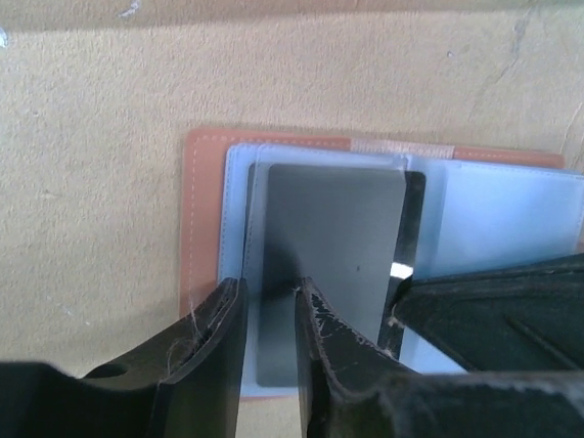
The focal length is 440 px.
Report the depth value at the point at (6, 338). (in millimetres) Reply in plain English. From the lens, the point at (6, 338) is about 140 millimetres away.
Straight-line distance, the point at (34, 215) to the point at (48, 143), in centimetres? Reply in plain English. The actual distance between the point at (34, 215) and the point at (48, 143) is close to 2.2 centimetres.
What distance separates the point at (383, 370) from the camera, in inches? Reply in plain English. From the viewpoint of this photo, the point at (383, 370) is 2.9 inches away.
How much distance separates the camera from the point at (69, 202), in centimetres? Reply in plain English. The range from the camera to the point at (69, 202) is 13.6 centimetres.
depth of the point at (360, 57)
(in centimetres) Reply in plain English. The distance from the camera to the point at (360, 57) is 15.8 centimetres.
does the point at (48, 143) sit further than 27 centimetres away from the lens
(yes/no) no
